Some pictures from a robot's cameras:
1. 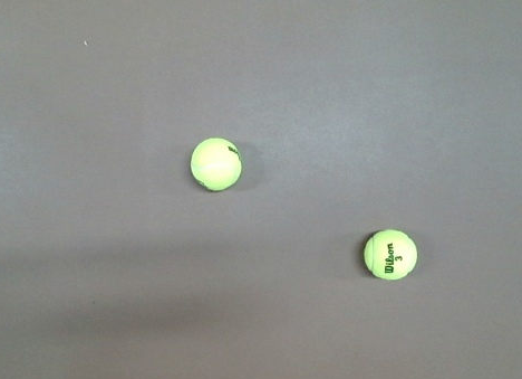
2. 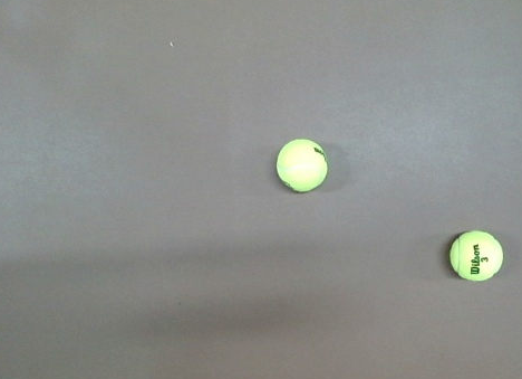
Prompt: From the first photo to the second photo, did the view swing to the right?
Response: no

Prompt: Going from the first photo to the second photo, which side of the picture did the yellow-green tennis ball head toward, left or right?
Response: right

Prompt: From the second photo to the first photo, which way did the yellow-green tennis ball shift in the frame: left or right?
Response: left

